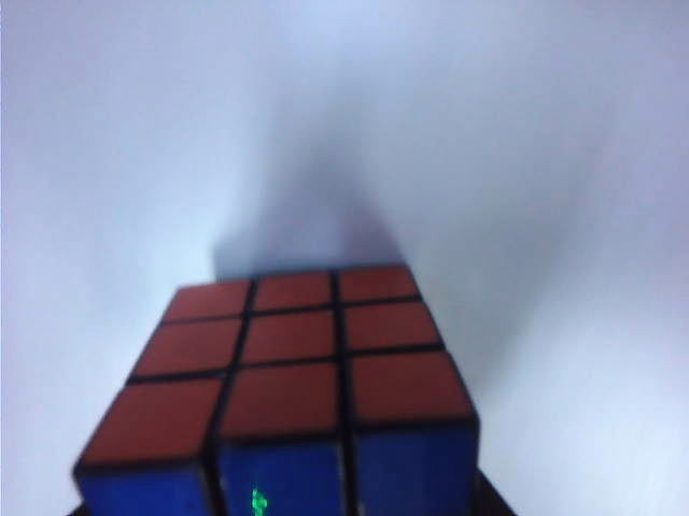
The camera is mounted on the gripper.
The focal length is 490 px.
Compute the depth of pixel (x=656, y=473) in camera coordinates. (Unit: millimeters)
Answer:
It's 129 mm away.
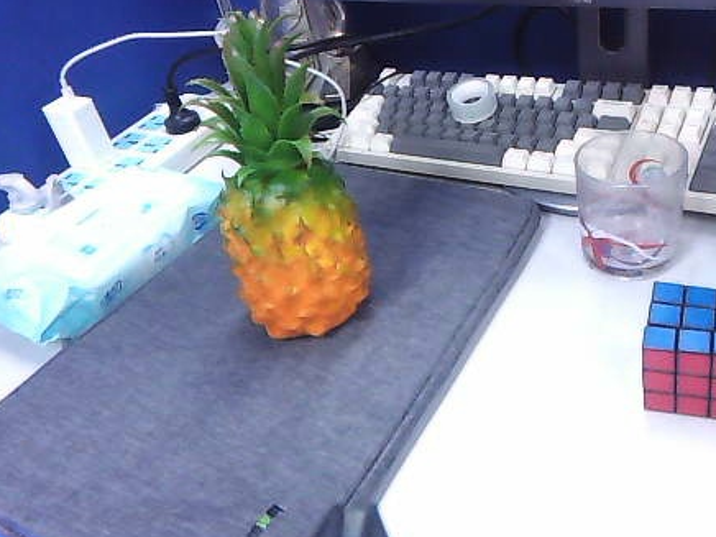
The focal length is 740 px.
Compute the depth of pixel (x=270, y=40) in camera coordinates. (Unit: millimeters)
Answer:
It's 473 mm away.
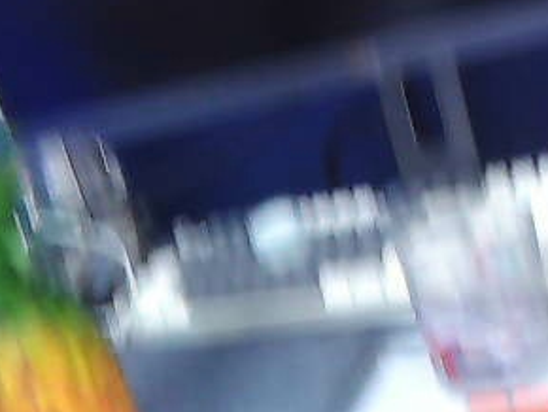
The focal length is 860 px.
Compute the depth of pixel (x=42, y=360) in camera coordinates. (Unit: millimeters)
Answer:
It's 421 mm away.
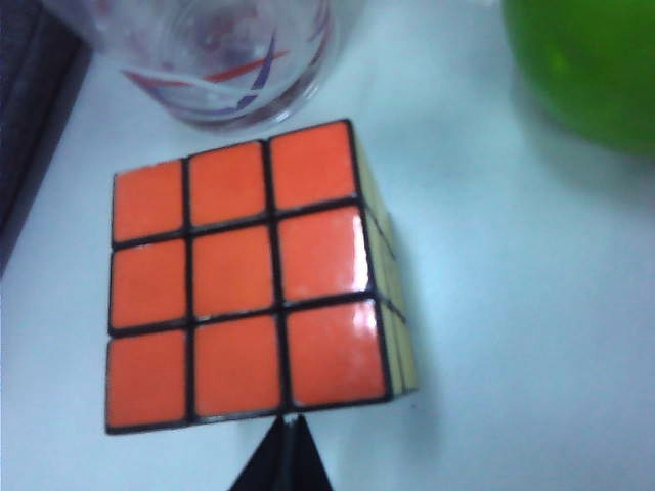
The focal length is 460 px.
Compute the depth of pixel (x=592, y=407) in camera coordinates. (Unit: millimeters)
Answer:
It's 128 mm away.
